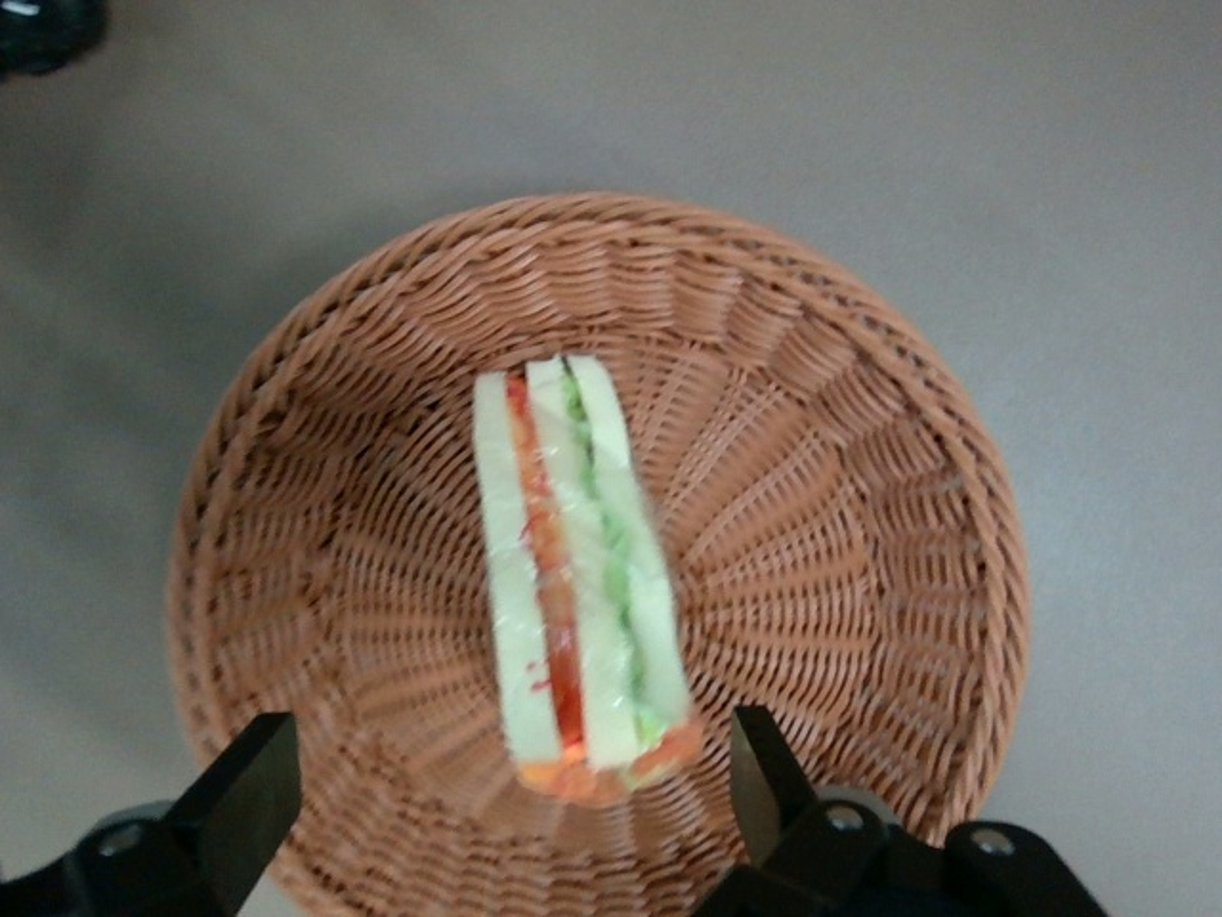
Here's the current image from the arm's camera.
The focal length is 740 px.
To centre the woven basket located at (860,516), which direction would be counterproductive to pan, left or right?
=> Left.
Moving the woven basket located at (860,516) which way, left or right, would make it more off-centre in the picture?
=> Right.
